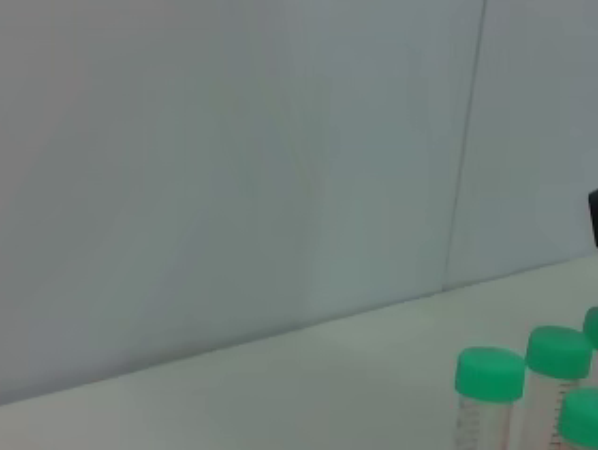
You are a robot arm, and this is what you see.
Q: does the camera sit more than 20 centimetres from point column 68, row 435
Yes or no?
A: Yes
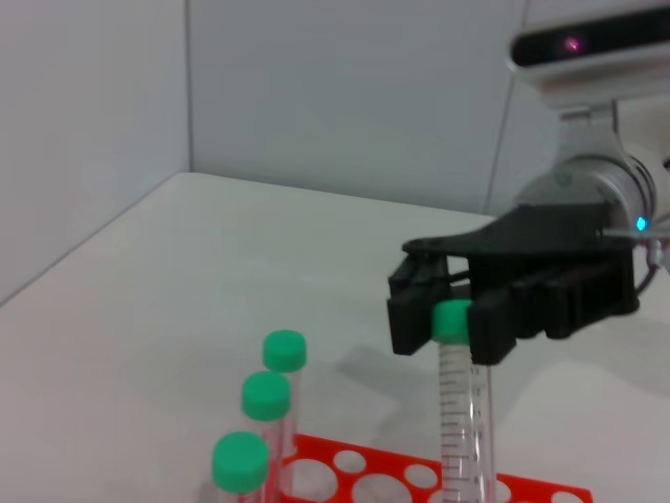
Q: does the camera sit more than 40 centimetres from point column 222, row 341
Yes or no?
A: Yes
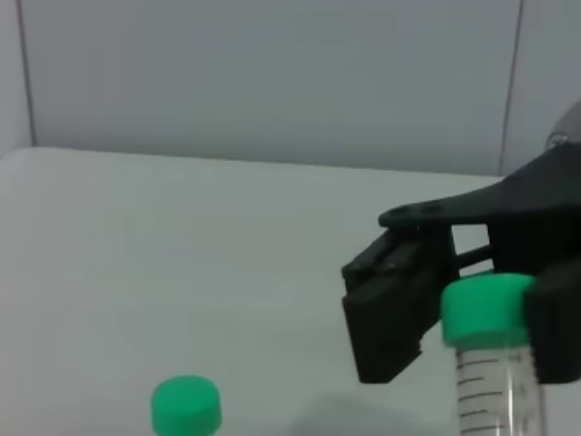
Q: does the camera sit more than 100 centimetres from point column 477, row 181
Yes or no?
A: No
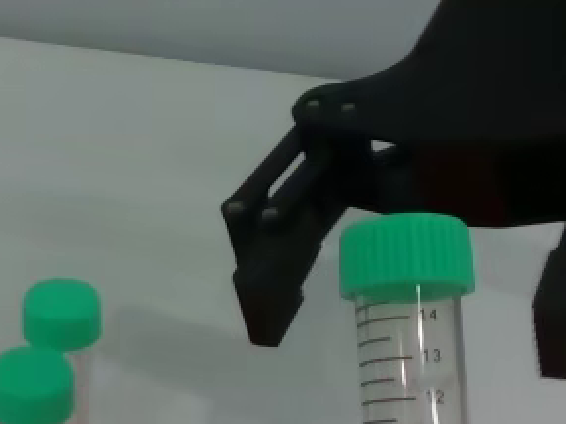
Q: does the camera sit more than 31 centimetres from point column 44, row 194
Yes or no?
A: Yes
